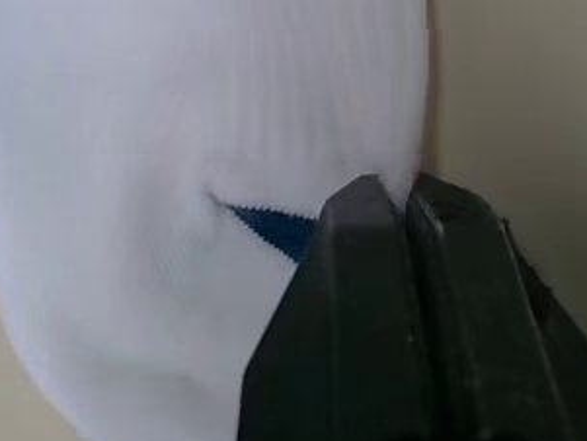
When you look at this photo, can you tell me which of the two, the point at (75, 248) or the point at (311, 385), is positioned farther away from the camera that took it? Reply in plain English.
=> The point at (75, 248) lies farther out.
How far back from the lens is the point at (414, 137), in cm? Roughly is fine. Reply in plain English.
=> 9 cm or so.
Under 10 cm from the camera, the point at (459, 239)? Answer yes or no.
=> Yes.
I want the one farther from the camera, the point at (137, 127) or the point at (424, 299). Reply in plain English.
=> I'd go with the point at (137, 127).
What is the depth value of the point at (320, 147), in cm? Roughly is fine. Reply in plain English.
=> 9 cm, roughly.
